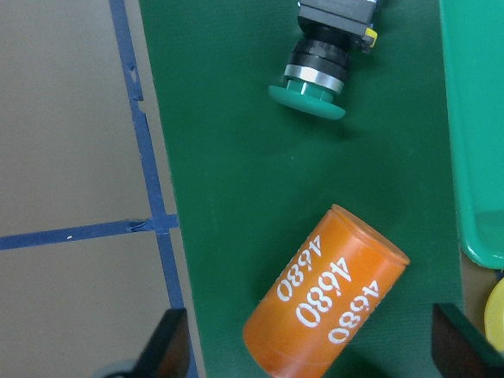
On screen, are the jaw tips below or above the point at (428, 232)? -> Below
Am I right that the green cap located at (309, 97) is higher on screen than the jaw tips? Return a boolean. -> True
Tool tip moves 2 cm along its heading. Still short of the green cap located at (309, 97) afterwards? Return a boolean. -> True
